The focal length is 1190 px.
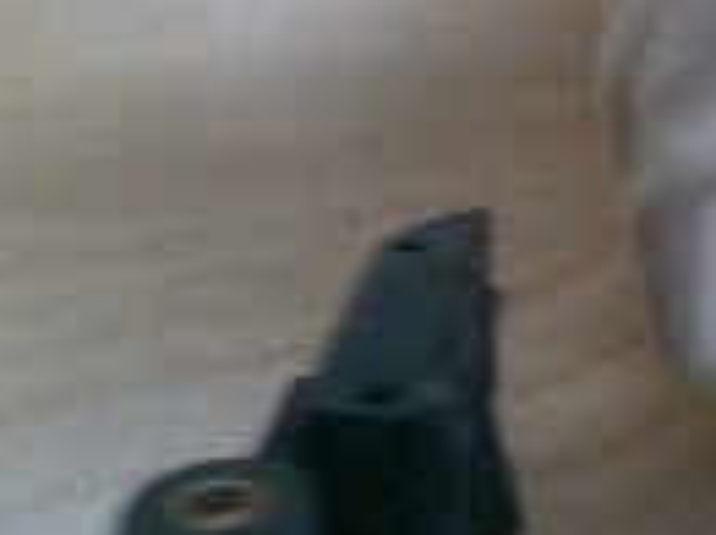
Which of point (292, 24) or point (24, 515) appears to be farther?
point (292, 24)

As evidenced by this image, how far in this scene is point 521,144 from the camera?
13.4cm

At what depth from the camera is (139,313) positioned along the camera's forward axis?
0.119 metres

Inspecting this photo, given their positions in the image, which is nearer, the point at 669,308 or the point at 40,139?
the point at 669,308

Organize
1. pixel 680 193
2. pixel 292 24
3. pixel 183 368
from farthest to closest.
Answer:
pixel 292 24
pixel 183 368
pixel 680 193

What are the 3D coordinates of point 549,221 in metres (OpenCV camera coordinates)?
(0.021, -0.005, 0.129)

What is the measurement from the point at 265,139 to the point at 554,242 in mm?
33

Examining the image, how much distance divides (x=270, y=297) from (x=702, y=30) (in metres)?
0.052

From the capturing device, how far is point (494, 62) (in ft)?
0.459

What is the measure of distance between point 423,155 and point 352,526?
6.5cm

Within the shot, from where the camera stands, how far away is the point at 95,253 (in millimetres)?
122

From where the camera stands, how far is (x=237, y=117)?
132 millimetres

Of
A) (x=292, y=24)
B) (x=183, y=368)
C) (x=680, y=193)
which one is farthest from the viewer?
(x=292, y=24)

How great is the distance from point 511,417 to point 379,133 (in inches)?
1.41

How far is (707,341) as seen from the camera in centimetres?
10.7

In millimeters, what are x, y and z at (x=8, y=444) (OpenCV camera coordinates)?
(-30, 16, 111)

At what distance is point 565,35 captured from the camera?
0.143 m

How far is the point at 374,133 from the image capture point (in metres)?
0.133

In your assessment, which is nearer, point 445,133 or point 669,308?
point 669,308

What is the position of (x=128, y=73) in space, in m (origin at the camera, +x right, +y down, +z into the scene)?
(-0.024, -0.021, 0.134)

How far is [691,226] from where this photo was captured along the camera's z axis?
9.6 cm
